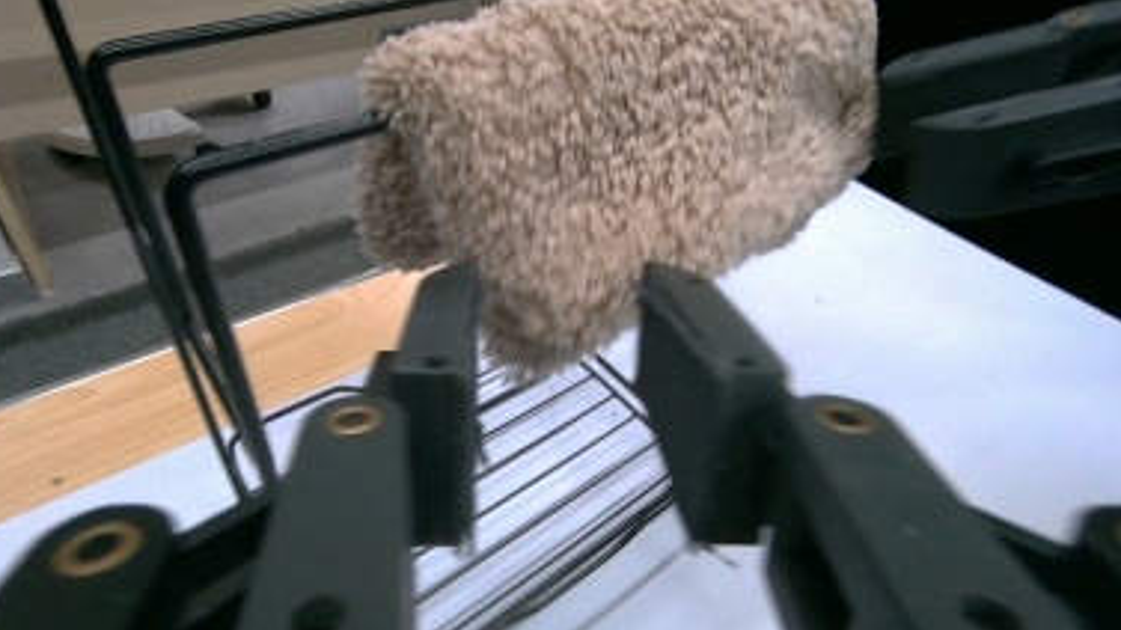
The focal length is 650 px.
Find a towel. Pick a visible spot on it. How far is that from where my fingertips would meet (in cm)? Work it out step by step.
Where the fingertips would meet: pixel (549, 322), depth: about 11.4 cm
Towel: pixel (622, 147), depth: about 13.6 cm
Forward = object depth - fingertip depth = 13.6 - 11.4 = 2.2 cm
Right of the fingertips: about 1.7 cm
Down from the fingertips: about -3.5 cm
Total distance = sqrt(forward^2 + right^2 + down^2) = sqrt(2.2^2 + 1.7^2 + (-3.5)^2) = 4.5 cm
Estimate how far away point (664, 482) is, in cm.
36.4
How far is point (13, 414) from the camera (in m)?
0.384
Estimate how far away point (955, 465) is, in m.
0.389
